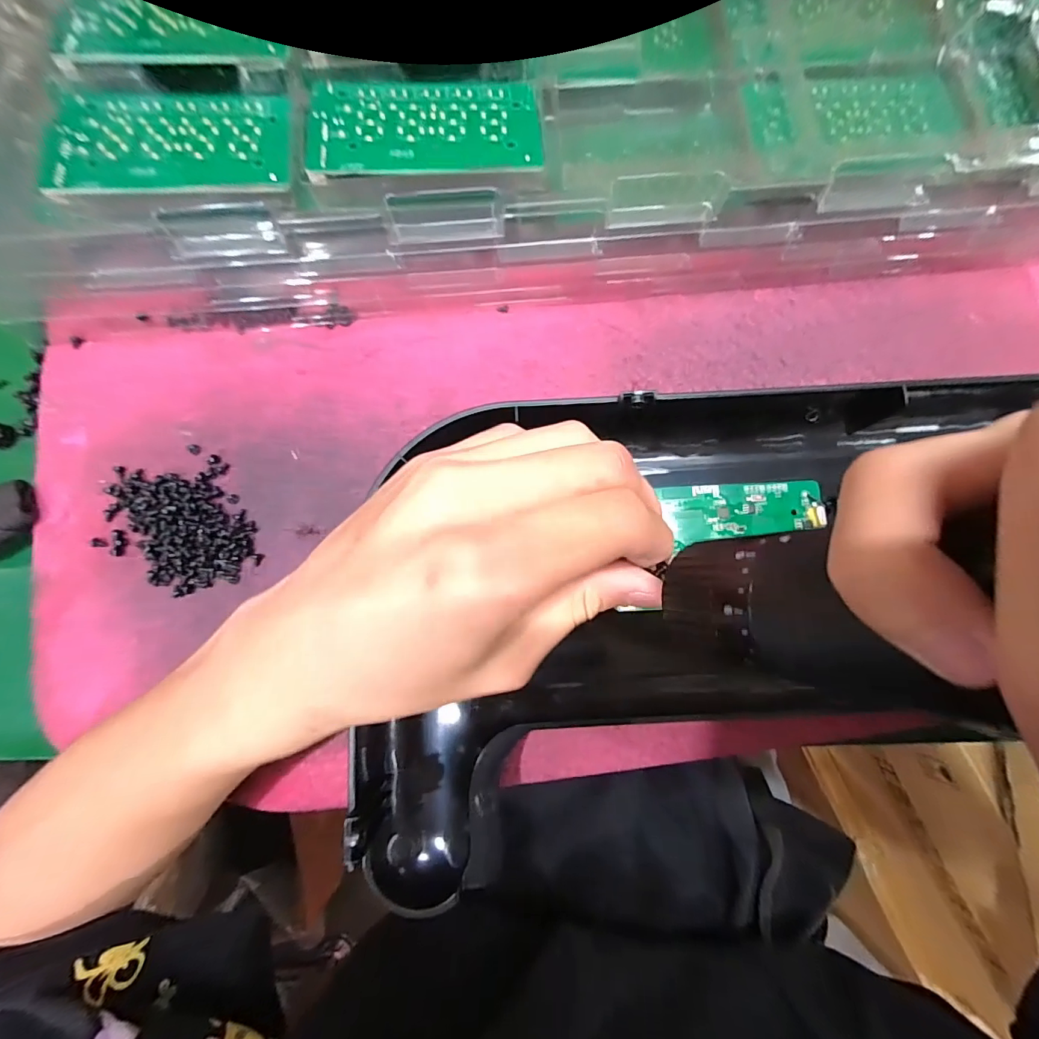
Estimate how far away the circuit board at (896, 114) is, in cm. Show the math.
Opposite edges: (814, 116), (957, 106)
True size ≈ 7.2 cm
Size in pixels = √((957 − 814)² + (116 − 106)²) = 143 px
Focal length ≈ 470 px
Depth = focal length × true size / size in pixels = 470 × 7.2 / 143 = 23.7 cm
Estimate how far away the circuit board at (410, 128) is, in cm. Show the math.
Opposite edges: (305, 128), (542, 128)
True size ≈ 11.0 cm
Size in pixels = 542 − 305 = 237 px
Depth = focal length × true size / size in pixels = 470 × 11.0 / 237 = 21.8 cm
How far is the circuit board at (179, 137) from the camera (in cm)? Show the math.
Opposite edges: (43, 144), (289, 144)
True size ≈ 11.2 cm
Size in pixels = 289 − 43 = 246 px
Depth = focal length × true size / size in pixels = 470 × 11.2 / 246 = 21.4 cm
